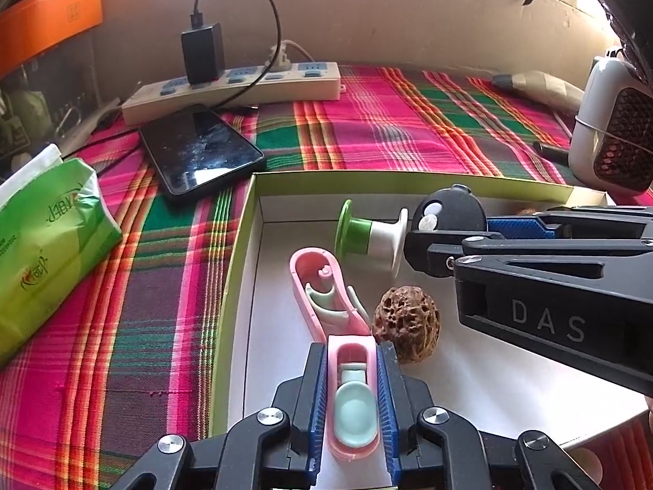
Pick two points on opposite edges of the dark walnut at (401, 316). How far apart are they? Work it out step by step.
True size ~ 2.9 cm
Edge pixels: (381, 298), (435, 347)
Size in the image = sqrt((435 - 381)**2 + (347 - 298)**2) = 73 px
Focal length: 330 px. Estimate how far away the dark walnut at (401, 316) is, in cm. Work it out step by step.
Depth = focal length * true size / size in the image = 330 * 2.9 / 73 = 13.1 cm
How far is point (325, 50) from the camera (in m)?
0.412
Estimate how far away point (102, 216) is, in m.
0.151
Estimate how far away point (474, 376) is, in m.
0.134
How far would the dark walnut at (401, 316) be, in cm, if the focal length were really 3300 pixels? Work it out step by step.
Depth = focal length * true size / size in the image = 3300 * 2.9 / 73 = 131.1 cm
